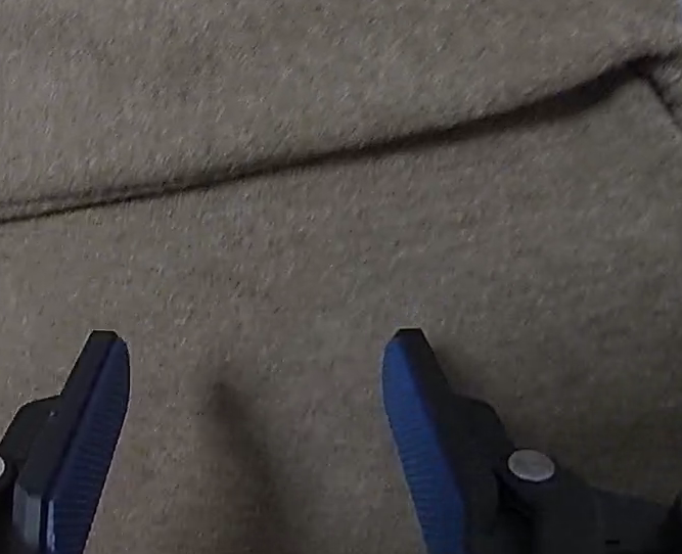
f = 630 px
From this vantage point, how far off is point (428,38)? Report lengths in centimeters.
Approximately 15.0 cm.
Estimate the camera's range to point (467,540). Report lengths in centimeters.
Approximately 7.4 cm.
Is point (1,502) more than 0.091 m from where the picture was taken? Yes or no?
No.
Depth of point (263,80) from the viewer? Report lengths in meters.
Approximately 0.163 m.
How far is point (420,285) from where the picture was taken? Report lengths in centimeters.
Approximately 14.4 cm.
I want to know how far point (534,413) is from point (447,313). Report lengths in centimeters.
Approximately 3.0 cm.
